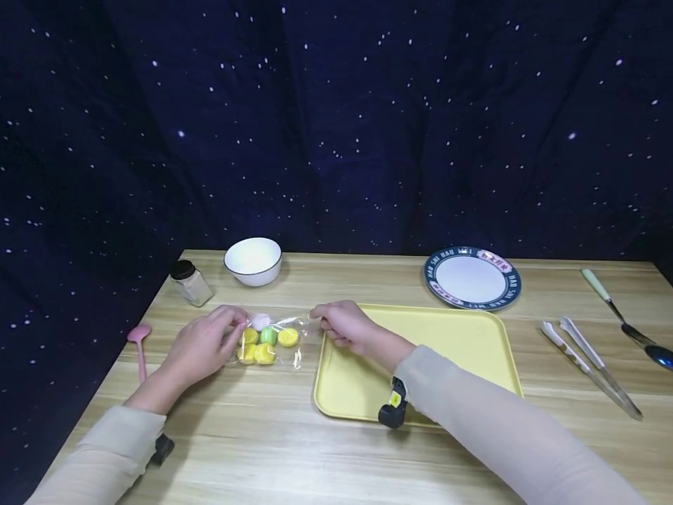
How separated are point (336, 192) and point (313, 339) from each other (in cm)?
28.9

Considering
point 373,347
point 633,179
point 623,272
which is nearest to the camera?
point 373,347

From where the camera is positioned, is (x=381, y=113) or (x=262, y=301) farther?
(x=262, y=301)

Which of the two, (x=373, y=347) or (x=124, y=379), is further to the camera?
(x=124, y=379)

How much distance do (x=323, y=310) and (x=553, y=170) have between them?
454mm

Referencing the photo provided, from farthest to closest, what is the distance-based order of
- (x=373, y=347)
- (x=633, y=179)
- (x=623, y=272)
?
(x=623, y=272), (x=633, y=179), (x=373, y=347)

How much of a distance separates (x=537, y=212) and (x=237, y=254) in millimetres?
579

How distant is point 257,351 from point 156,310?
263 mm

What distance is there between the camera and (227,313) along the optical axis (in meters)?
0.523

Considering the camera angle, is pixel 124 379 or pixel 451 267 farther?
pixel 451 267

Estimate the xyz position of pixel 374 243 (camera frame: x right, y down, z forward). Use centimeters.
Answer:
(8.1, -2.1, 73.2)

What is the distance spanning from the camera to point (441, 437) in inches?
18.67

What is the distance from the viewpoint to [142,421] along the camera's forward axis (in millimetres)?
399

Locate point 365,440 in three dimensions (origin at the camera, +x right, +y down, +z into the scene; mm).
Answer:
(40, 290, 479)

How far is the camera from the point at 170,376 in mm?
450

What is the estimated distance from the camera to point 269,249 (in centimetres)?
69.1

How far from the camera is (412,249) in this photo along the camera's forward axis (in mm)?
754

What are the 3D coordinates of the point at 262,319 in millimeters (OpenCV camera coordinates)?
(-132, 134, 612)

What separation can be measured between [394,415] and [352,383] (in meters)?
0.111

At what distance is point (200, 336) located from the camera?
19.09 inches

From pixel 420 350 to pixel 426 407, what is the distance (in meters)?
0.073

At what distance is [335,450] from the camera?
472 millimetres

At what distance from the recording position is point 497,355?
547 millimetres
